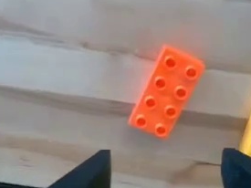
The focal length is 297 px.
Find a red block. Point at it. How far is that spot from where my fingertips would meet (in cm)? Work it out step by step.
Where the fingertips would meet: at (170, 160), depth ≈ 10.9 cm
Red block: at (165, 92), depth ≈ 21.6 cm
Ahead = object depth - fingertip depth = 21.6 - 10.9 = 10.7 cm
Right of the fingertips ≈ 0.7 cm
Down from the fingertips ≈ -3.1 cm
Straight-line distance = sqrt(ahead^2 + right^2 + down^2) = sqrt(10.7^2 + 0.7^2 + (-3.1)^2) = 11.2 cm
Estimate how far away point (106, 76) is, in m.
0.23
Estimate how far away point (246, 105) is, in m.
0.23
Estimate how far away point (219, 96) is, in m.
0.23
